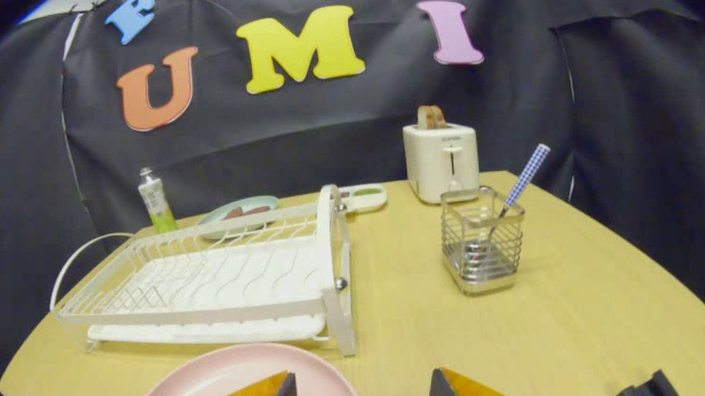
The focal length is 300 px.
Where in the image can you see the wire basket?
[481, 242]

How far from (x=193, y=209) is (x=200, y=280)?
1.902 feet

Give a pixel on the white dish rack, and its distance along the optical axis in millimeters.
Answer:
(227, 279), 426 millimeters

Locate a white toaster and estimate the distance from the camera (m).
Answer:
(441, 159), 0.570 m

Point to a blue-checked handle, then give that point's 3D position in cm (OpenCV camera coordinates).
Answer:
[526,178], at (17.9, -3.3, 28.0)

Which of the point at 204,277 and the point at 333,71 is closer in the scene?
the point at 204,277

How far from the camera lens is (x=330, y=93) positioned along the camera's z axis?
0.864 meters

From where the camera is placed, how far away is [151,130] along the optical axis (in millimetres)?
841

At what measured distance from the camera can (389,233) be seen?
53.8 cm

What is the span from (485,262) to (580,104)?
37.86 inches

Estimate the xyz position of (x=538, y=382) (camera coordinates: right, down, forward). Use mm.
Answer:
(157, 165, 169)

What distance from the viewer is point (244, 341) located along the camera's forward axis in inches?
9.88

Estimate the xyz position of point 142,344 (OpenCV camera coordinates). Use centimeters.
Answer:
(-28.3, 19.7, 27.9)

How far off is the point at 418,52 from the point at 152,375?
1052 mm

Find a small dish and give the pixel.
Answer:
[238,211]

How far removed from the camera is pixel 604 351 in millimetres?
177

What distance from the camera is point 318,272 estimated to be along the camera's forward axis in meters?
0.245

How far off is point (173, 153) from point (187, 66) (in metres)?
0.350

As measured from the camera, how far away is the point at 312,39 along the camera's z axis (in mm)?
813

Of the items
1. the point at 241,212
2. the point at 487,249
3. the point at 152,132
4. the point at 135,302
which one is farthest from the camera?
the point at 152,132

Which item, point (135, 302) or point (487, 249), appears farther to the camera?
point (135, 302)

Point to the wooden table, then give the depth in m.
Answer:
(584,326), 0.220 m

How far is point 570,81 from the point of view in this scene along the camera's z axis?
81.8 cm
